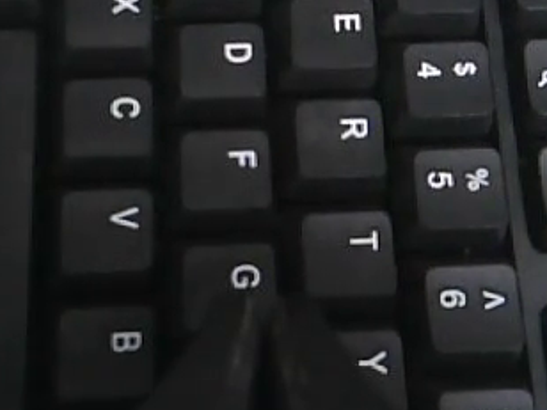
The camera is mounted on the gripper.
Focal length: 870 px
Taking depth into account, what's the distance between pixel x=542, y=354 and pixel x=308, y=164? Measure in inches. Around 1.8 in.
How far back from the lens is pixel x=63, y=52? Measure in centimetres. 14.5 cm.
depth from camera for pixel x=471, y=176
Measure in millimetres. Roughly 143 mm.
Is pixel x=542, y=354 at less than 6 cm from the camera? Nope.
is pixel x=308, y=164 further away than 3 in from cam Yep.
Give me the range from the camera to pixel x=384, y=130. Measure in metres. I'd estimate 0.147 m.
